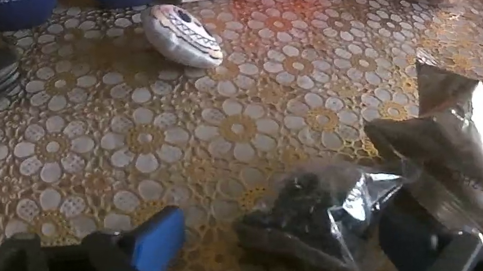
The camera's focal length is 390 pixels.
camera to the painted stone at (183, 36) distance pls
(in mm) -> roughly 194 mm
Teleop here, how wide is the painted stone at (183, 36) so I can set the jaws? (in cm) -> roughly 2.7 cm
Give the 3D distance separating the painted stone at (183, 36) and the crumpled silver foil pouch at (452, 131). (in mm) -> roughly 138 mm
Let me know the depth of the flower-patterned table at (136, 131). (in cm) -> roughly 18.7 cm
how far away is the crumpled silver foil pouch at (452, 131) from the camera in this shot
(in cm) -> roughly 16.0 cm
